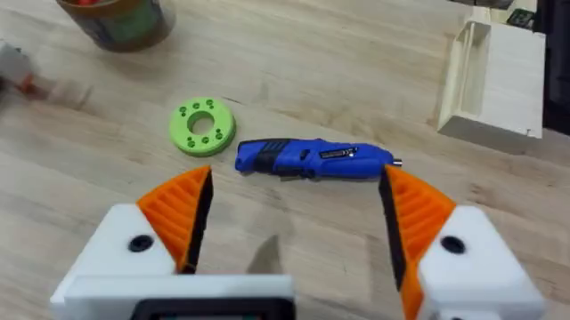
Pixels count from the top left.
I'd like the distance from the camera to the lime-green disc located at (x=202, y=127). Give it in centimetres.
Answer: 47.1cm
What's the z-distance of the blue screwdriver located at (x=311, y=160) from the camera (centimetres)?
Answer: 41.0cm
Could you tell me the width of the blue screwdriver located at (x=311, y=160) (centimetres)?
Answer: 5.1cm
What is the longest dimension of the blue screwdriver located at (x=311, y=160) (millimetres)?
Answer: 216mm
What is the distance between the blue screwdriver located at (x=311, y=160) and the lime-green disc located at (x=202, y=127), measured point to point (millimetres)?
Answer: 171mm
